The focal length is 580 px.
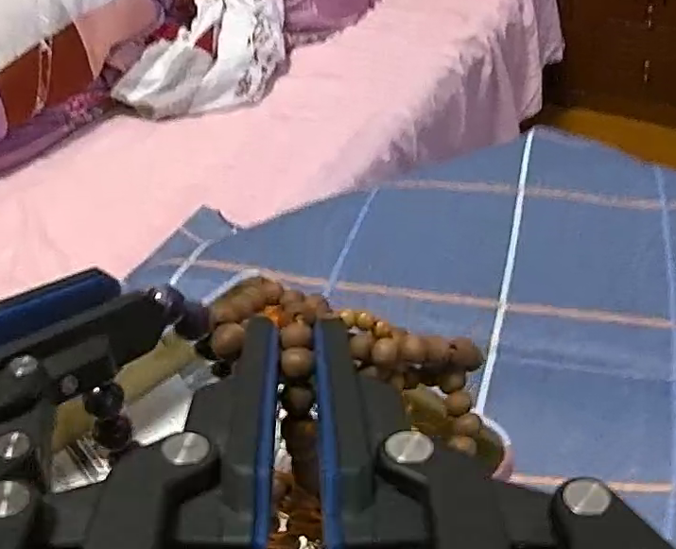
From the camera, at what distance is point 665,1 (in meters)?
1.155

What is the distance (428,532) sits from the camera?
0.072m

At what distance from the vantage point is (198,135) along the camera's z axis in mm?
786

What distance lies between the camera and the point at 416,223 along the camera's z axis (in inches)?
13.29

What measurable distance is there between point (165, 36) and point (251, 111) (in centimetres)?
22.1

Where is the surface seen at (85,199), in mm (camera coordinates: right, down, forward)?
(-327, -91, 698)

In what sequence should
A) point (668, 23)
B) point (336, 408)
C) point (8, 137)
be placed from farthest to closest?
1. point (668, 23)
2. point (8, 137)
3. point (336, 408)

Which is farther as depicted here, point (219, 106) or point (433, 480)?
point (219, 106)

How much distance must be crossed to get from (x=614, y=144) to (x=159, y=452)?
1510 mm

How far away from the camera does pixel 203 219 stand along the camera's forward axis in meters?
0.595

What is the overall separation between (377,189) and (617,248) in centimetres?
15.4

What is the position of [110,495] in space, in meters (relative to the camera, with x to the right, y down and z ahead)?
(-0.030, 0.031, 0.071)

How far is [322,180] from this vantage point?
2.235 ft

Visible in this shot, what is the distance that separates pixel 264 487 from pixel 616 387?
214 mm

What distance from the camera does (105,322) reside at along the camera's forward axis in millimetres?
142

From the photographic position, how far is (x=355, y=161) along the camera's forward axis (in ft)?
2.339

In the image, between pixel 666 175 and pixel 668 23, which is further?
pixel 668 23

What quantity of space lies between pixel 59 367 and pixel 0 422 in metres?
0.026

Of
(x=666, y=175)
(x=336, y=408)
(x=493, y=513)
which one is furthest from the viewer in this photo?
(x=666, y=175)

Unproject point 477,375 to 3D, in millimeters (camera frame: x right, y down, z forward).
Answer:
(65, 48, 264)

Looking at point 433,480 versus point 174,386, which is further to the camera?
point 174,386

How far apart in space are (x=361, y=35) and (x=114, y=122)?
18.21 inches

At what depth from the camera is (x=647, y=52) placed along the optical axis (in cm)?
126.3
